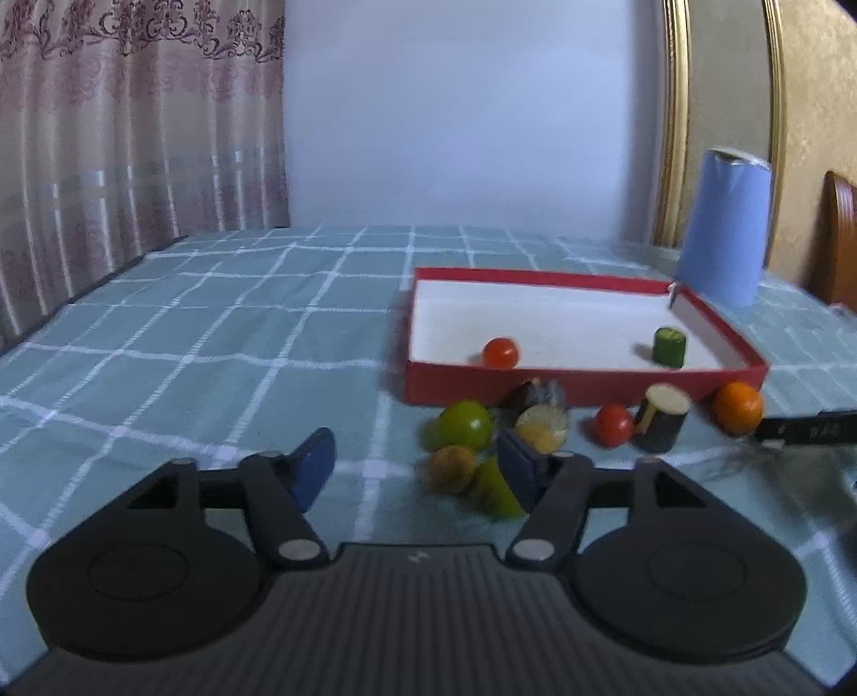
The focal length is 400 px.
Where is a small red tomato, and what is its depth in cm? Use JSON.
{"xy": [501, 353], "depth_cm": 28.5}
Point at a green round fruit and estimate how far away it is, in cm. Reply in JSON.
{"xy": [466, 426], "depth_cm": 20.9}
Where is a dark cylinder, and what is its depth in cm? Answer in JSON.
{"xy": [662, 426], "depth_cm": 21.0}
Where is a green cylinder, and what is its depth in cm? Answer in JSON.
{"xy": [670, 347], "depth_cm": 29.7}
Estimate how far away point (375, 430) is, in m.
0.241
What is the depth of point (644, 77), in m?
0.824
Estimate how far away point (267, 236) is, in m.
0.672
